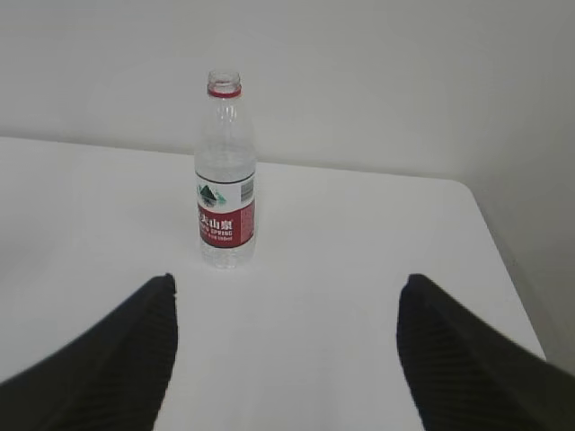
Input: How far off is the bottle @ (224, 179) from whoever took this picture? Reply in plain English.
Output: Measured from the camera, the bottle @ (224, 179) is 17.3 in away.
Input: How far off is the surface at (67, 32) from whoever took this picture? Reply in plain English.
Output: Measured from the camera, the surface at (67, 32) is 24.4 in away.
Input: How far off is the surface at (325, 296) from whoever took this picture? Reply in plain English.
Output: Measured from the camera, the surface at (325, 296) is 19.4 in away.
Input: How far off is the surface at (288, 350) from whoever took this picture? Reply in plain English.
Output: Measured from the camera, the surface at (288, 350) is 17.1 in away.
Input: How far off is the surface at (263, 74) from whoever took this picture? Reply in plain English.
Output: Measured from the camera, the surface at (263, 74) is 25.0 in away.
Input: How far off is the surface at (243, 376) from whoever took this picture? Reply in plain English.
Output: Measured from the camera, the surface at (243, 376) is 16.1 in away.
